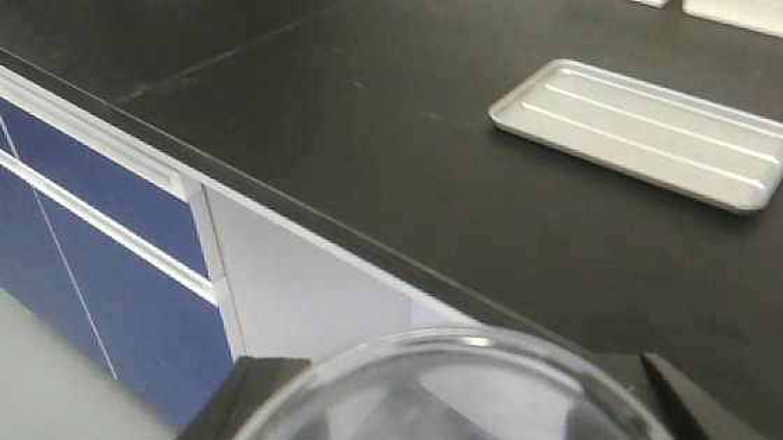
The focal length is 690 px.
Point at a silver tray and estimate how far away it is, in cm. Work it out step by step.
Position in the image: (722, 155)
Edge pixels: (518, 87), (781, 175)
Size in pixels = √((781 − 518)² + (175 − 87)²) = 277 px
Physical size ≈ 24.2 cm
Distance = focal length × physical size / size in pixels = 690 × 24.2 / 277 = 60.3 cm
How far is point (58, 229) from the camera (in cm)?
100.1
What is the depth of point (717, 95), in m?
0.68
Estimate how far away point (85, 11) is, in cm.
83.3
